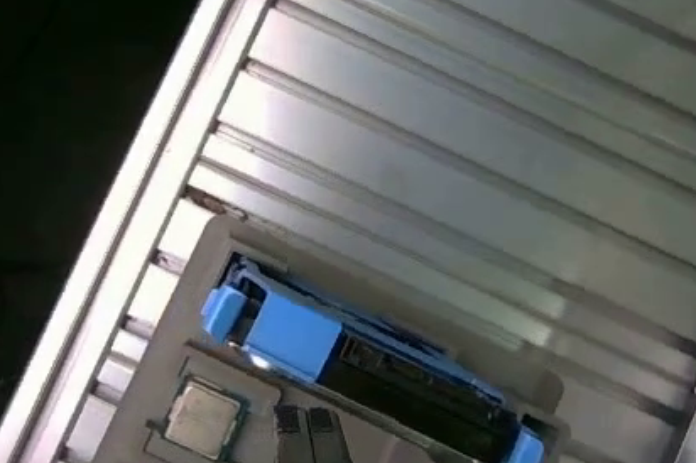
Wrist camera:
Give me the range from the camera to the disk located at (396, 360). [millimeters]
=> The depth is 220 mm.
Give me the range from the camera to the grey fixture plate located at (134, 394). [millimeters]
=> The depth is 359 mm.
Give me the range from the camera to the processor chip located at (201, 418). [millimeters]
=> The depth is 348 mm.
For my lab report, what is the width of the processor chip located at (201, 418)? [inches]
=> Looks like 1.5 in.
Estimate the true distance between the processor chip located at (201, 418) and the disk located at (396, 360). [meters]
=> I get 0.162 m.
